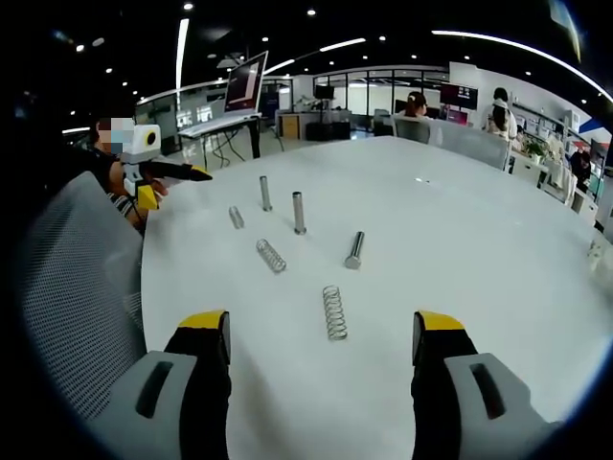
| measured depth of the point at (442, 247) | 9.3 in. |
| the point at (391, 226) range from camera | 11.1 in. |
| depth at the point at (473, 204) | 13.5 in. |
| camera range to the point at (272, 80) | 177.0 in. |
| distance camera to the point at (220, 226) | 11.8 in. |
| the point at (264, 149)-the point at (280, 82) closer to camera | The point at (264, 149). |
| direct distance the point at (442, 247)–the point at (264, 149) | 148.0 in. |
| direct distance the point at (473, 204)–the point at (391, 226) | 9.8 in. |
